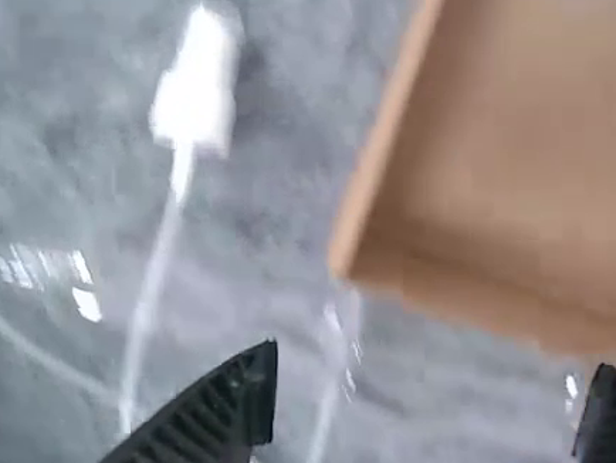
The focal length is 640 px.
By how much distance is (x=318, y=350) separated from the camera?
24.9cm

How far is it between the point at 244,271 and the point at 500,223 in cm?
9.6

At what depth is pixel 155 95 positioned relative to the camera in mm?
232

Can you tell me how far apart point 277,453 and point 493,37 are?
6.95 inches

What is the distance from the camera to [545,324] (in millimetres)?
218

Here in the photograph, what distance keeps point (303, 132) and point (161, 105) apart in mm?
49

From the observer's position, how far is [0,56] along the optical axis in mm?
236

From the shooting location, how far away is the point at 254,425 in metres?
0.118

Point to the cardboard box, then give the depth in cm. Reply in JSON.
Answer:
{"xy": [562, 193], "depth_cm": 22.4}

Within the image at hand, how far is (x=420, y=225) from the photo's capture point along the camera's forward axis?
0.757ft

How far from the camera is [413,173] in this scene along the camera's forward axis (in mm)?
227

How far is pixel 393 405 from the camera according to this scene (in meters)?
0.248

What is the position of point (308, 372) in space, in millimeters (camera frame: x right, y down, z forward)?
(0, 56, 251)

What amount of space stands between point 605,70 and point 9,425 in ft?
0.861

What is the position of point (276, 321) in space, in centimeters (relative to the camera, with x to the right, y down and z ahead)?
(-1.2, 3.5, 24.9)
